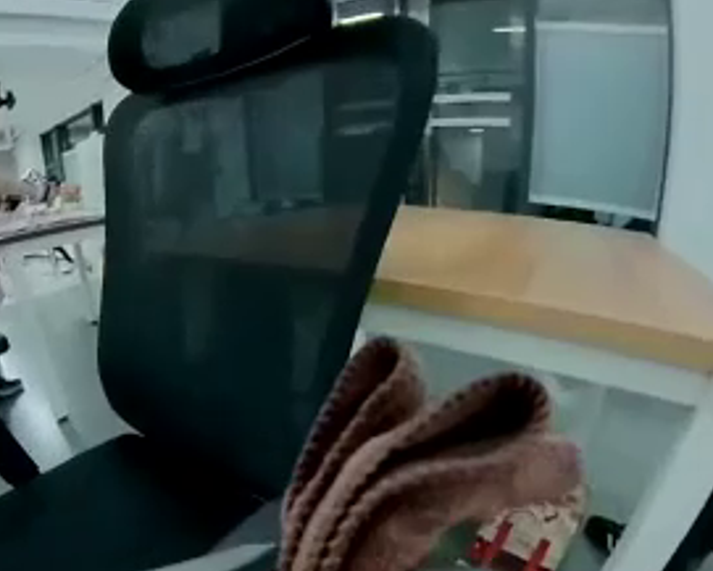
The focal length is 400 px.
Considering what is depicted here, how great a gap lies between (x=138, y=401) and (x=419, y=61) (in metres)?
0.559

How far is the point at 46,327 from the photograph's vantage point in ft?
7.614

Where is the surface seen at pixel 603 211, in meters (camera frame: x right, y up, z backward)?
(1.645, 0.531, -2.493)

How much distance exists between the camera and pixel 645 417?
55.65 inches

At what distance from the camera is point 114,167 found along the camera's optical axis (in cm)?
55.1

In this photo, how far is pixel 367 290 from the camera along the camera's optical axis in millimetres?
358

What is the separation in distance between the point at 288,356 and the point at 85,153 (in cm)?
517.7

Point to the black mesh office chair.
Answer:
(232, 240)

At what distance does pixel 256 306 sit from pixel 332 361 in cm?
10.9

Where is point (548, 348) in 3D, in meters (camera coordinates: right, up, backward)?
(0.173, -0.053, -0.340)

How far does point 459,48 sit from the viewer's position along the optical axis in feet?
8.872

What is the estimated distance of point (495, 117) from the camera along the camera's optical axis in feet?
8.875

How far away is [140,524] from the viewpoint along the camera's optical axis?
1.334ft

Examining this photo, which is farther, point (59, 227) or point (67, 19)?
point (67, 19)

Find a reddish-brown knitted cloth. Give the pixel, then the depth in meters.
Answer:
(380, 543), 0.074 meters

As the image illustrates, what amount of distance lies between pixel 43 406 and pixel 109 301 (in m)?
1.409

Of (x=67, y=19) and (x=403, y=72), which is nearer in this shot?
(x=403, y=72)

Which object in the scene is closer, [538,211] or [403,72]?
[403,72]

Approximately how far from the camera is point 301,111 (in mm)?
394
